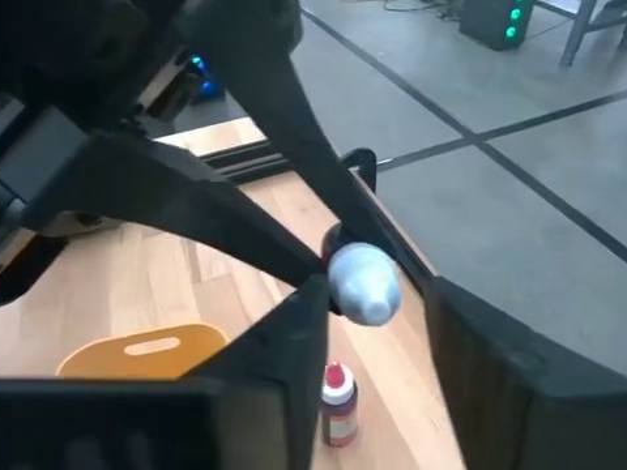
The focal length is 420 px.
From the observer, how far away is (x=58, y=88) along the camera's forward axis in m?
0.11

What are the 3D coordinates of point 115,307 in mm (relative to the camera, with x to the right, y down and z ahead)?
(-230, 85, 506)

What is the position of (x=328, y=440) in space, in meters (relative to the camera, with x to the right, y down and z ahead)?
(0.013, 0.180, 0.372)

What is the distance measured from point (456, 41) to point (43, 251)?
365.2 cm

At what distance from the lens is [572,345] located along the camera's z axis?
52.07 inches

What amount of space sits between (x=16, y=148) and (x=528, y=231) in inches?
72.90

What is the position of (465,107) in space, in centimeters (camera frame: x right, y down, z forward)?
(91.4, -76.5, 250.0)

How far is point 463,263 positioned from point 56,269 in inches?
54.38

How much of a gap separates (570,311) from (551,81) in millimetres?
1861

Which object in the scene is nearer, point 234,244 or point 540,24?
point 234,244

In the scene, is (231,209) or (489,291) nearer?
(231,209)

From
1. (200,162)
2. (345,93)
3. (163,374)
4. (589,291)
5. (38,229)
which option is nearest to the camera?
(38,229)

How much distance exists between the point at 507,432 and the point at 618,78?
10.829 feet

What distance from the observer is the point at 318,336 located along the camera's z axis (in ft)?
0.28

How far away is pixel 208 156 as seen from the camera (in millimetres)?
686

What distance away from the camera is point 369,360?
438 millimetres

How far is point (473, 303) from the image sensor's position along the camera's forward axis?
0.286 ft

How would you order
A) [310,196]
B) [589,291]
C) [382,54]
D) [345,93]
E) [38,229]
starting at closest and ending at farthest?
[38,229] < [310,196] < [589,291] < [345,93] < [382,54]

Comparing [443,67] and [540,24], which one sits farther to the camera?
[540,24]

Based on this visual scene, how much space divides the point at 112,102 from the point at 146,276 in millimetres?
462

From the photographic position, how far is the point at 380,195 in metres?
1.93

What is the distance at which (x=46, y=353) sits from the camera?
466mm

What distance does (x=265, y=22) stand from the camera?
0.339 ft
